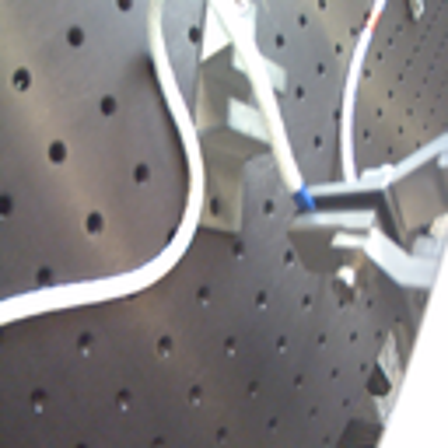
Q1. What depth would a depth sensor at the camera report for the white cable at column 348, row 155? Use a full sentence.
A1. In this image, the depth of the white cable at column 348, row 155 is roughly 0.208 meters.

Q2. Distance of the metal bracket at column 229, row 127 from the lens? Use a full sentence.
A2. In this image, the depth of the metal bracket at column 229, row 127 is roughly 0.136 meters.

